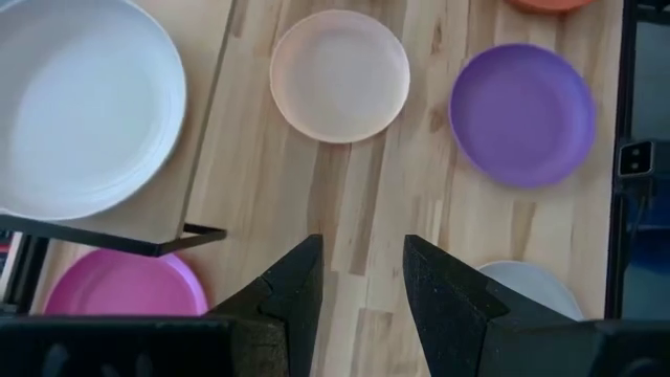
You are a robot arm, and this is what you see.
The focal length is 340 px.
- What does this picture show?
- It shows a view past two black gripper fingers of round plates in various colours spread over a wood-grain surface.
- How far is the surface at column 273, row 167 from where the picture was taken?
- 17.8 inches
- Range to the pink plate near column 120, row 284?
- 16.6 inches
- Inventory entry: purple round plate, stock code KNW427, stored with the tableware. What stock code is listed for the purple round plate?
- The stock code listed is KNW427.
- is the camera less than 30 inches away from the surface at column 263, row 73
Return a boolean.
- True
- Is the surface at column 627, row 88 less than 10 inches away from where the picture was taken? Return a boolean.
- False
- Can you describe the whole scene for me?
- Several round plates in different colours, including purple, bright pink, pale pink and white, sit on light wooden surfaces. A large white one rests on a separate wooden surface at the upper left. Two black gripper fingers reach in from the bottom of the view.
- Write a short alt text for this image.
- Colourful round plates on a wooden surface, seen from above a black gripper.
